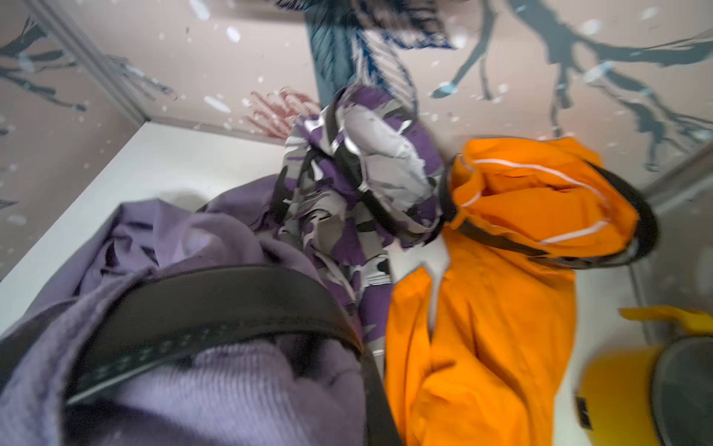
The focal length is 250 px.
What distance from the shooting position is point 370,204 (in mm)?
403

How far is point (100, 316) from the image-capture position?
62 millimetres

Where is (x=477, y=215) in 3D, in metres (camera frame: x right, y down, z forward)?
(0.179, -0.006, 0.364)

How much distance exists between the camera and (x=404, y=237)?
0.41 m

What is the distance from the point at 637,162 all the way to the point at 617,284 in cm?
21.0

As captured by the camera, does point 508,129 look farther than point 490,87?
Yes

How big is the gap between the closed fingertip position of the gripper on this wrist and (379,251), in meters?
0.30

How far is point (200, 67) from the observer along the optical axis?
0.55 meters

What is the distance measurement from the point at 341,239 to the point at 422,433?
0.829ft

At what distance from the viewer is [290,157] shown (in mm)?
457

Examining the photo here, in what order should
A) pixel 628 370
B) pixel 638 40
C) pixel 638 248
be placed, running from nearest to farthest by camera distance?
1. pixel 628 370
2. pixel 638 40
3. pixel 638 248

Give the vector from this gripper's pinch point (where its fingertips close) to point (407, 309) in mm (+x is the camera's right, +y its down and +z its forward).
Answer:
(84, 82, 304)

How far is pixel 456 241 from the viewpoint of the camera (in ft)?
1.42

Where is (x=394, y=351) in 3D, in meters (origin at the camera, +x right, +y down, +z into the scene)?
(0.059, 0.178, 0.364)

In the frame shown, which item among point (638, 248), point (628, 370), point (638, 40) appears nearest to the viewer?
point (628, 370)

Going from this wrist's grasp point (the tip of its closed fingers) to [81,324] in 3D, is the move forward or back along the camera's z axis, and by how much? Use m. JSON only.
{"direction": "back", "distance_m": 0.036}

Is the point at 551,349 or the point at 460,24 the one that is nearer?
the point at 551,349

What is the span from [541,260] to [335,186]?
35.3cm

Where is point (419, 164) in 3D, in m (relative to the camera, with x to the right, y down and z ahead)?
(0.132, -0.105, 0.507)

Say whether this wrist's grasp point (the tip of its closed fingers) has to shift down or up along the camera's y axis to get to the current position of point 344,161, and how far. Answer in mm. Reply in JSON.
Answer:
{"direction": "up", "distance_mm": 136}

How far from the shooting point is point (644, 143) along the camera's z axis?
414 mm

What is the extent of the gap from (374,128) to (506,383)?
17.51 inches

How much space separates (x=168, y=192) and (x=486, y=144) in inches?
25.94

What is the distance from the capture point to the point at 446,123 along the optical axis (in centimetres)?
50.1

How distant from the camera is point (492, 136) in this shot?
0.49 meters

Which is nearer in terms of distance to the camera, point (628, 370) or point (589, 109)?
point (628, 370)

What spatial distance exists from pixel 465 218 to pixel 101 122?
890mm
